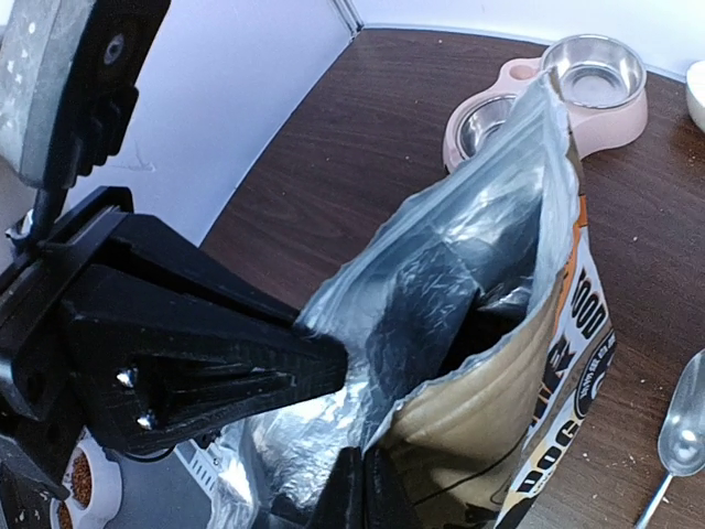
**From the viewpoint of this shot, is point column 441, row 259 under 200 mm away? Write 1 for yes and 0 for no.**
1

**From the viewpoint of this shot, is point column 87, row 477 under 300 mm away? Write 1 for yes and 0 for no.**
0

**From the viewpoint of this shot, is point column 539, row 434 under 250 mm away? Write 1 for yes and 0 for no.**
1

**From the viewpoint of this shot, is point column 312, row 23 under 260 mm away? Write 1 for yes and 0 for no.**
0

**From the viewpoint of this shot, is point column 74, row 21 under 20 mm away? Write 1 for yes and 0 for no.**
0

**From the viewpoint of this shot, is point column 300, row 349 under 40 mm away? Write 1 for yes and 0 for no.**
0

